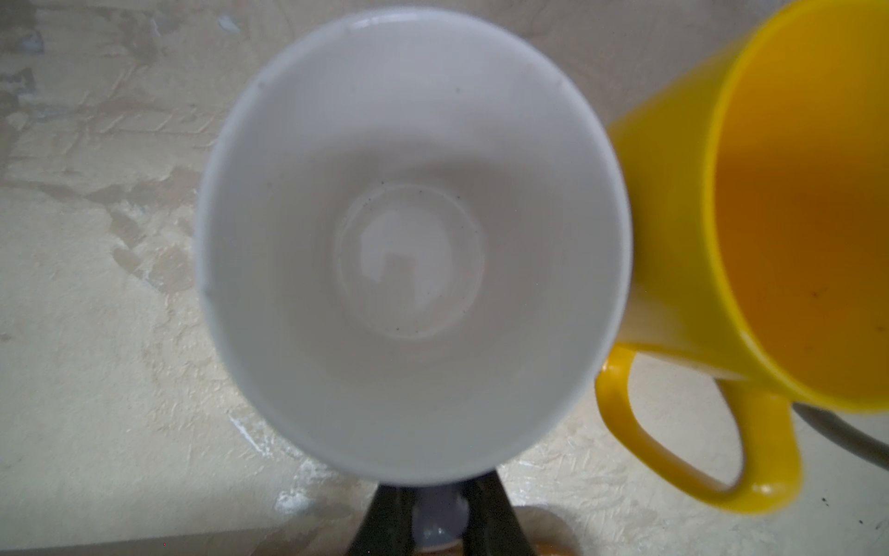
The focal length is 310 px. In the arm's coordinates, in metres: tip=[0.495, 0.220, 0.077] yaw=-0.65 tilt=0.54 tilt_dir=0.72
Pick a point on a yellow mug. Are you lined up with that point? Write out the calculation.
Yellow mug: at (791, 132)
Where the gripper would land: (435, 453)
Offset right in the picture ≈ 0.107 m
Offset up in the picture ≈ 0.090 m
Picture right, in the arm's axes = (cos(yaw), sin(yaw)) = (cos(-0.65), sin(-0.65)) = (0.796, -0.605)
Picture up, in the arm's axes = (-sin(yaw), cos(yaw)) = (0.605, 0.796)
Move = offset right × picture right + offset up × picture up = 0.107 × (0.796, -0.605) + 0.090 × (0.605, 0.796) = (0.140, 0.007) m
New position = tip + move = (0.495, 0.220) + (0.140, 0.007) = (0.635, 0.227) m
Distance to move = √(0.140² + 0.007²) = 0.140 m
Lined up (within 0.02 m)? 0.140 ≥ 0.02, so no
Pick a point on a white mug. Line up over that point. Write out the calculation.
White mug: at (412, 240)
Where the gripper would land: (435, 453)
Offset right in the picture ≈ -0.005 m
Offset up in the picture ≈ 0.069 m
Picture right, in the arm's axes = (cos(yaw), sin(yaw)) = (cos(-0.65), sin(-0.65)) = (0.796, -0.605)
Picture up, in the arm's axes = (-sin(yaw), cos(yaw)) = (0.605, 0.796)
Move = offset right × picture right + offset up × picture up = -0.005 × (0.796, -0.605) + 0.069 × (0.605, 0.796) = (0.038, 0.058) m
New position = tip + move = (0.495, 0.220) + (0.038, 0.058) = (0.533, 0.278) m
Distance to move = √(0.038² + 0.058²) = 0.069 m
Already lined up (within 0.02 m)? 0.069 ≥ 0.02, so no
